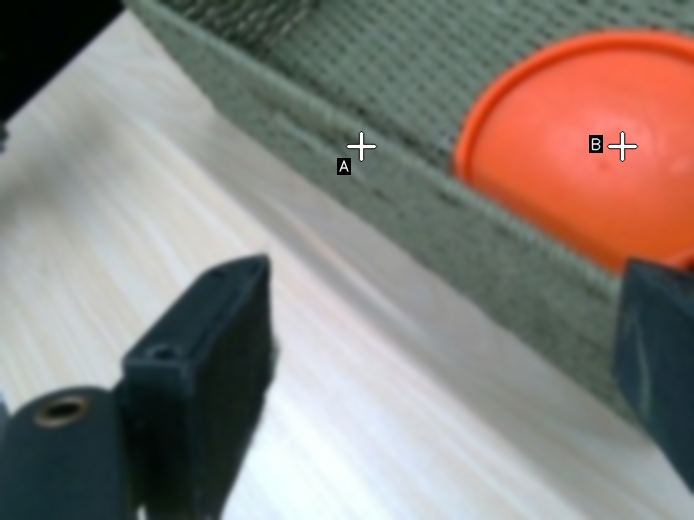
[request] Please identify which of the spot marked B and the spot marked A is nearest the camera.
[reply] The spot marked A
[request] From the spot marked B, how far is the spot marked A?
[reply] 14.5cm
